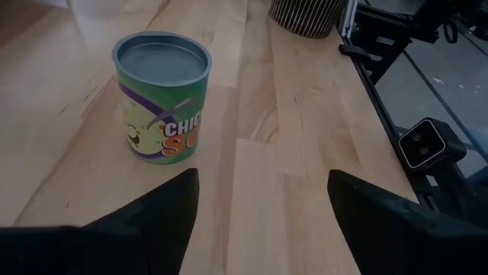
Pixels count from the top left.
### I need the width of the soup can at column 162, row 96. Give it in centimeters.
5.4 cm.

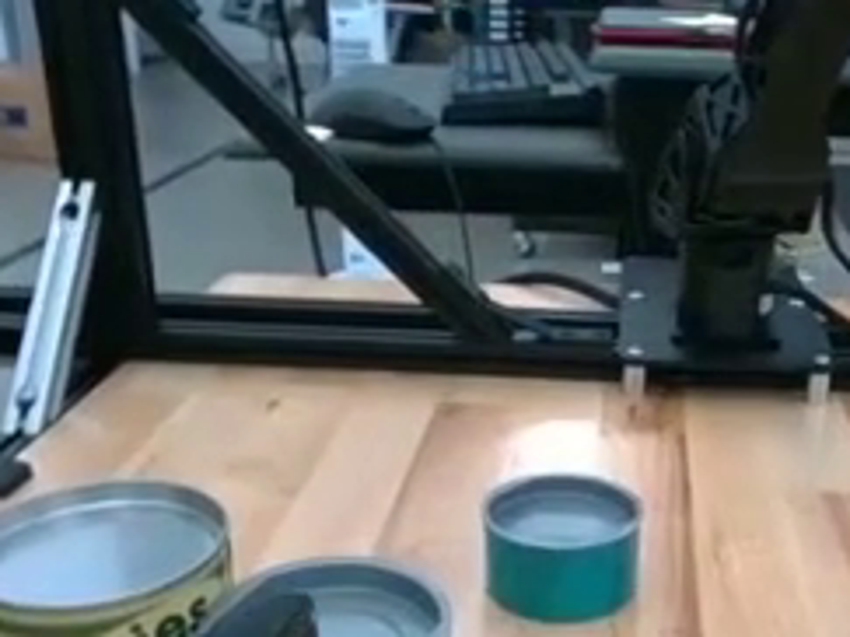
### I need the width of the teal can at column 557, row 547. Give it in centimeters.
5.9 cm.

